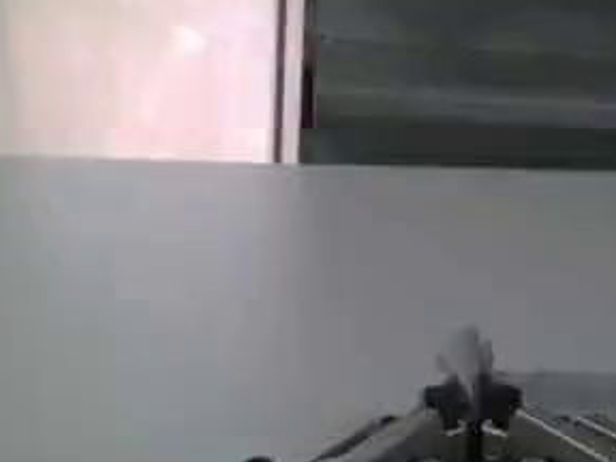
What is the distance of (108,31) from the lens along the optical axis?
1611 mm

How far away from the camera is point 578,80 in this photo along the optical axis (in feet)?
4.20

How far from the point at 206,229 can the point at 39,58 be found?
1338mm

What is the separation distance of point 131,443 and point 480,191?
1.152 feet

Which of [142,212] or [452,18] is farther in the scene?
[452,18]

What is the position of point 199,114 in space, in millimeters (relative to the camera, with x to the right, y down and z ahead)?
(-239, -268, 1678)

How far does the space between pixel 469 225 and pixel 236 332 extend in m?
0.20

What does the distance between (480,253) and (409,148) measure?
1079mm

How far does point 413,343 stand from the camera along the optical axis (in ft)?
1.13

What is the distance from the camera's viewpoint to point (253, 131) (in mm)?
1696

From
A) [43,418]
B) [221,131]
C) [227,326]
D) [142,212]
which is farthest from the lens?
[221,131]

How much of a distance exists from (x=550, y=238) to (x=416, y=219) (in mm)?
94

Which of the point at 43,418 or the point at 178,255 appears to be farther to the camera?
the point at 178,255

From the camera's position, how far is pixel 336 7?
1404 millimetres

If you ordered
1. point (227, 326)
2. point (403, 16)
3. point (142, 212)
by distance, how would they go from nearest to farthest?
point (227, 326) → point (142, 212) → point (403, 16)

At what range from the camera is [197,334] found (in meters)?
0.35

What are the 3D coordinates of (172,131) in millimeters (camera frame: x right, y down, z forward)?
(-304, -229, 1695)

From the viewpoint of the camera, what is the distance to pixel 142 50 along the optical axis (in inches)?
63.96

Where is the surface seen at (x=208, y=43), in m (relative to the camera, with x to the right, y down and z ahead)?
(-0.213, -0.415, 1.617)

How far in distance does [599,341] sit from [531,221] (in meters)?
0.16

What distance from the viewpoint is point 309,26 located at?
95.3 cm

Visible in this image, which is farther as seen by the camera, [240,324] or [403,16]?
[403,16]

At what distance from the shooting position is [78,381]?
0.31 meters
